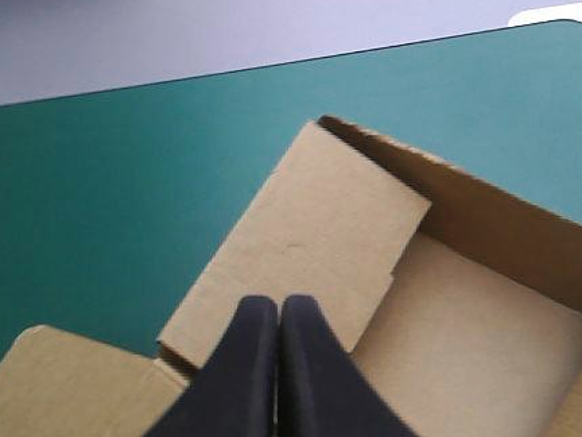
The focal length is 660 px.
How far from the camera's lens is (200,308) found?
15.82 inches

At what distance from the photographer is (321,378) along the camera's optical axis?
91 mm

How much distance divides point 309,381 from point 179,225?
489 millimetres

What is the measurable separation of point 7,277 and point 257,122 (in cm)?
25.9

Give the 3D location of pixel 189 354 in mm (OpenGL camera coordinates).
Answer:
(-59, -78, -389)

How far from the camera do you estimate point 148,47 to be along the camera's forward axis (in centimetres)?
140.2

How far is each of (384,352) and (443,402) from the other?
50mm

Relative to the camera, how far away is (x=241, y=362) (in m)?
0.095

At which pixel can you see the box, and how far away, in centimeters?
[473, 348], 47.2 centimeters

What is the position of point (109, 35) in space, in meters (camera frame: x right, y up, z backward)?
(-0.402, 0.405, -1.442)

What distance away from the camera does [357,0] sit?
1342 mm

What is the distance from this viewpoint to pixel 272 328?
0.352 feet

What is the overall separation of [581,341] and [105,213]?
391 mm

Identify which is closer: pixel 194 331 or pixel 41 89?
pixel 194 331

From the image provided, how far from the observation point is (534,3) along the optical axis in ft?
4.089

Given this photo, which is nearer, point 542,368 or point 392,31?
point 542,368

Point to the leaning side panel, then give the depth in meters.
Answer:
(311, 234), 0.421 meters

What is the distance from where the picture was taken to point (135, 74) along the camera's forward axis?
4.514 ft

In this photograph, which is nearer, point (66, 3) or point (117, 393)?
point (117, 393)
